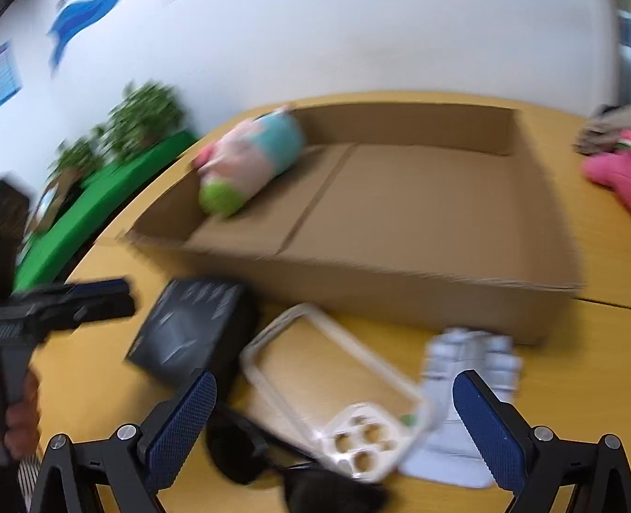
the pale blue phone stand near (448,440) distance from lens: 5 inches
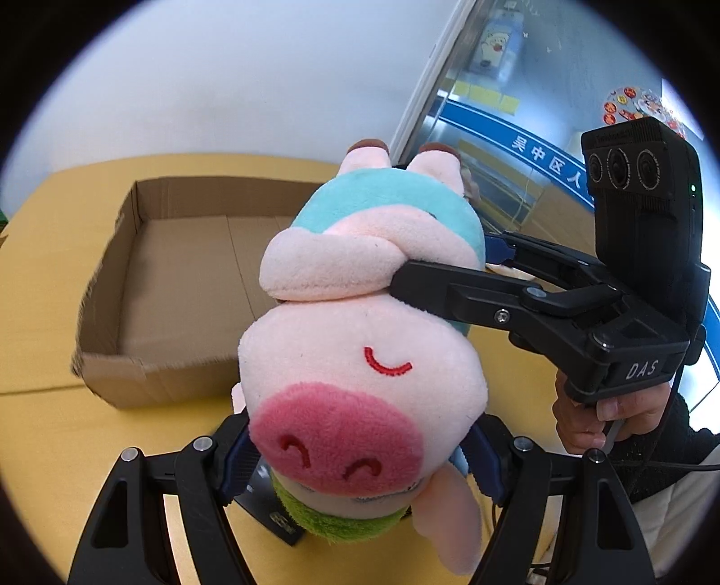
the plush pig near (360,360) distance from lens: 3 inches
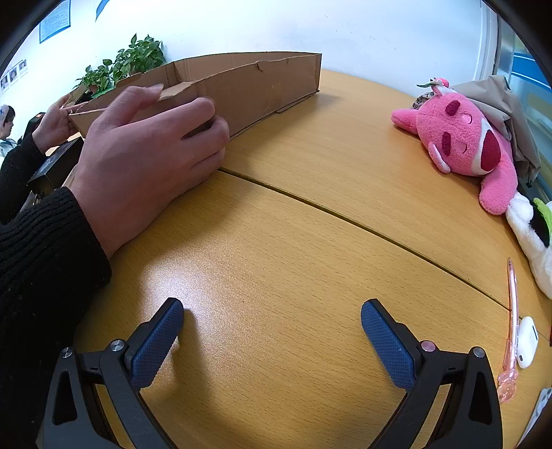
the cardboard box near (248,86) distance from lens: 7 inches
